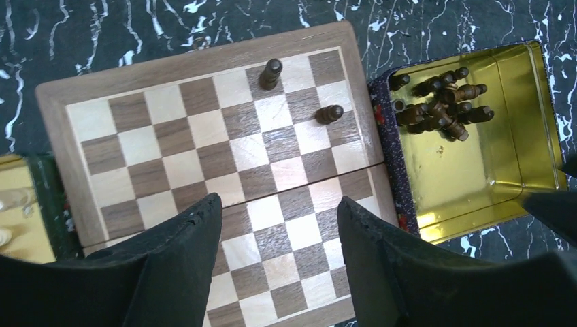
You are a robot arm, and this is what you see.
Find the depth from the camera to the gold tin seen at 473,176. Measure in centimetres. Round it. 33 centimetres.
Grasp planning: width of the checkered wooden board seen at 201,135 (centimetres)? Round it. 12 centimetres.
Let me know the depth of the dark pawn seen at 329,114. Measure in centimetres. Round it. 26 centimetres.
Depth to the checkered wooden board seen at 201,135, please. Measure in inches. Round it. 10 inches.
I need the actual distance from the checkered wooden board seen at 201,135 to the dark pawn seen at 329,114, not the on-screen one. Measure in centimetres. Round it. 12 centimetres.
